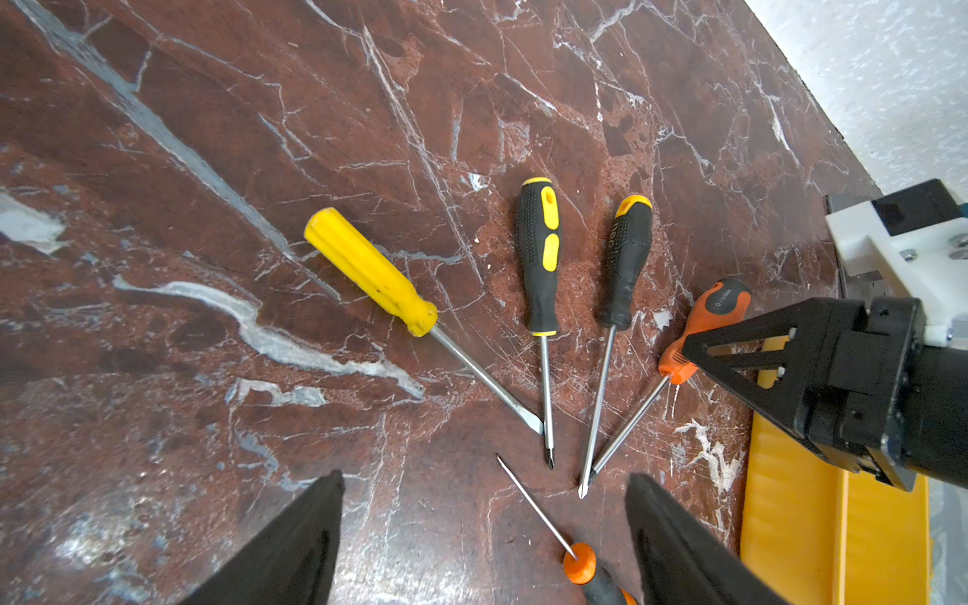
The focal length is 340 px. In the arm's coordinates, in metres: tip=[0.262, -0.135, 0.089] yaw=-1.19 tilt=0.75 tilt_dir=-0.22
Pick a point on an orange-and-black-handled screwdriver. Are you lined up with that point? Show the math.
Orange-and-black-handled screwdriver: pixel (721, 307)
Going straight down, the gripper lands at: (404, 431)
Error right in the picture ≈ 0.227 m
Error up in the picture ≈ 0.065 m
Picture right, in the arm's axes = (cos(yaw), sin(yaw)) = (cos(-1.19), sin(-1.19)) = (0.372, -0.928)
Picture up, in the arm's axes = (-sin(yaw), cos(yaw)) = (0.928, 0.372)
Move = error right * picture right + error up * picture up = 0.227 * (0.372, -0.928) + 0.065 * (0.928, 0.372) = (0.145, -0.186) m
Target = tip + move = (0.262, -0.135) + (0.145, -0.186) = (0.407, -0.321) m
Distance to move = sqrt(0.145^2 + (-0.186)^2) = 0.236 m
Lined up (within 0.02 m)? 0.236 >= 0.02, so no
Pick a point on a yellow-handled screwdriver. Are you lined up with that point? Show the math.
Yellow-handled screwdriver: pixel (536, 230)
Going straight down, the gripper lands at: (404, 431)
Error right in the picture ≈ 0.064 m
Error up in the picture ≈ 0.097 m
Picture right, in the arm's axes = (cos(yaw), sin(yaw)) = (cos(-1.19), sin(-1.19)) = (0.372, -0.928)
Picture up, in the arm's axes = (-sin(yaw), cos(yaw)) = (0.928, 0.372)
Move = error right * picture right + error up * picture up = 0.064 * (0.372, -0.928) + 0.097 * (0.928, 0.372) = (0.114, -0.023) m
Target = tip + move = (0.262, -0.135) + (0.114, -0.023) = (0.376, -0.158) m
Distance to move = sqrt(0.114^2 + (-0.023)^2) = 0.116 m
Lined up (within 0.02 m)? 0.116 >= 0.02, so no
